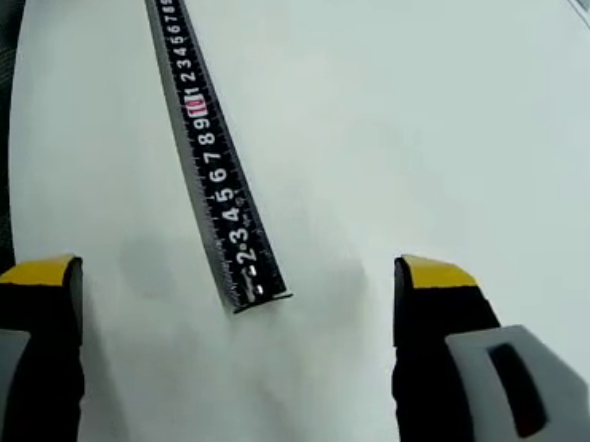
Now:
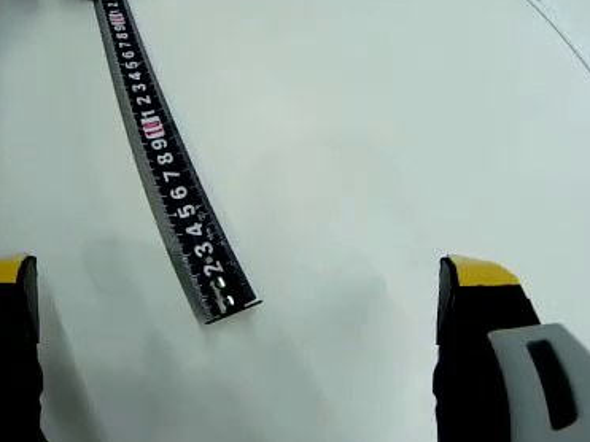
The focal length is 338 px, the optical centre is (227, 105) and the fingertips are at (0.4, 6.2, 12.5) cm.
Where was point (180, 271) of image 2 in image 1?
[212, 256]
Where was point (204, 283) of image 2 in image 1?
[235, 271]
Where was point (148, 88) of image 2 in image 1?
[193, 65]
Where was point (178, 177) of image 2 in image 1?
[219, 159]
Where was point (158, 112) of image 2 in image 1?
[202, 90]
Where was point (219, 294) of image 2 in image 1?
[250, 283]
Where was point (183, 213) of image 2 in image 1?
[221, 197]
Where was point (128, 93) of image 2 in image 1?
[172, 68]
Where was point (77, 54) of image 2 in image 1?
[119, 26]
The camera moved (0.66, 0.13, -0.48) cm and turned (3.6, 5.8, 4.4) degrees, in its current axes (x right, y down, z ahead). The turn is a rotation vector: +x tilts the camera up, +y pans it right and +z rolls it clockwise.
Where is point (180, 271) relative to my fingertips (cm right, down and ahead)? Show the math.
Same point in image 1: (212, 256)
Lens distortion: too large to triangulate
Depth ≈ 14.9 cm
Right of the camera ≈ -2.3 cm
Down from the camera ≈ 8.0 cm
Offset = (right, down, depth) - fingertips = (-2.3, 8.0, 14.9) - (0.4, 6.2, 12.5) = (-2.7, 1.8, 2.4) cm
Would the fingertips close on that exact spot? no
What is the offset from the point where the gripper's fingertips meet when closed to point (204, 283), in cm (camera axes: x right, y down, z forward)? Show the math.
Same point in image 1: (235, 271)
Lens distortion: too large to triangulate
Depth ≈ 13.2 cm
Right of the camera ≈ -1.0 cm
Down from the camera ≈ 7.7 cm
Offset = (right, down, depth) - fingertips = (-1.0, 7.7, 13.2) - (0.4, 6.2, 12.5) = (-1.4, 1.5, 0.7) cm
Would the fingertips close on that exact spot? maybe
